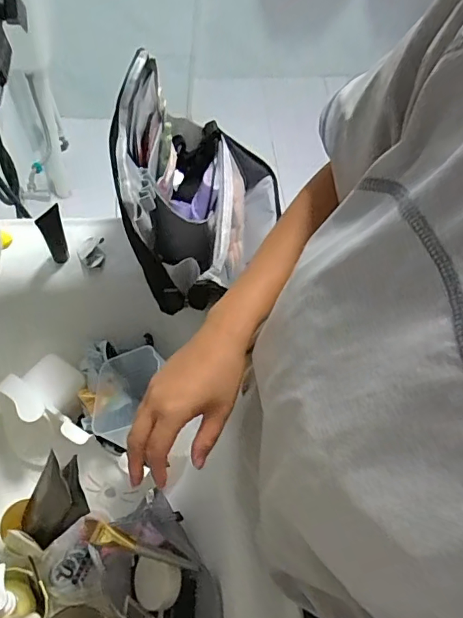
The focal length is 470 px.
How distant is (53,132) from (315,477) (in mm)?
1811

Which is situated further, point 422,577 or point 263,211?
point 263,211

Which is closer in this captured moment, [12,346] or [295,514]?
[295,514]

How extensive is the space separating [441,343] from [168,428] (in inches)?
8.42

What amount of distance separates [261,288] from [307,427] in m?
0.155

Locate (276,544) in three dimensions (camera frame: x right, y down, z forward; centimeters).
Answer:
(3.6, 18.9, 36.8)

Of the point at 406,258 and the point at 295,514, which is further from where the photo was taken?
the point at 295,514

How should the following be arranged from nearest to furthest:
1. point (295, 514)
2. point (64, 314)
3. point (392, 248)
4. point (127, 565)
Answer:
point (392, 248)
point (295, 514)
point (127, 565)
point (64, 314)

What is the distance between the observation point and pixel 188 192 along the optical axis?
649 mm

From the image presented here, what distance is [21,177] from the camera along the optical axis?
1.864m

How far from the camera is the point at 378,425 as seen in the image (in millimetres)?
235

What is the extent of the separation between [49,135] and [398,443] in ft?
6.024

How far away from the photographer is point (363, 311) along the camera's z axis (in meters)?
0.263

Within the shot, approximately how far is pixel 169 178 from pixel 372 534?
19.04 inches

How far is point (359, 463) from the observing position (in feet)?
0.787

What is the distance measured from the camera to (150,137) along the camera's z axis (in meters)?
0.554

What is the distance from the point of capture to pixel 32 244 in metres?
0.641

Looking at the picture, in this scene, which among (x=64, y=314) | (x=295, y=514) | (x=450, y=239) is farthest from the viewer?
(x=64, y=314)

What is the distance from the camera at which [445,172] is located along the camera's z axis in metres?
0.235

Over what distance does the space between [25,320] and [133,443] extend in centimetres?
31.5

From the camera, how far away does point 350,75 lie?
2.571m

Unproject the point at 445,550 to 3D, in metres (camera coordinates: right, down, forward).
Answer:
(0.089, 0.102, 0.201)

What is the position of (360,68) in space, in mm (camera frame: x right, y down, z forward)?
(606, -1156, 2539)
